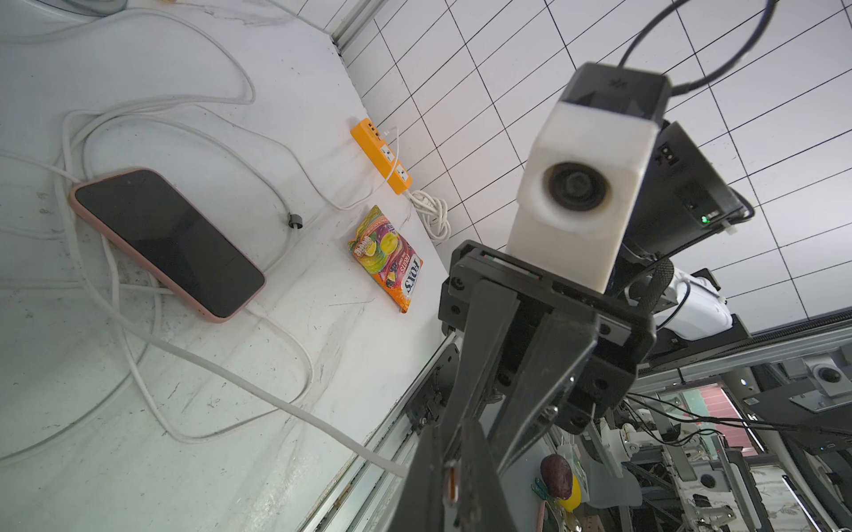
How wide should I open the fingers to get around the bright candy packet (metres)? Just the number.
0.145

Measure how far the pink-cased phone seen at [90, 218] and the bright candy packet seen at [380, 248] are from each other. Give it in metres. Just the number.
0.328

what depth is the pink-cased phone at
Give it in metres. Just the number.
0.245

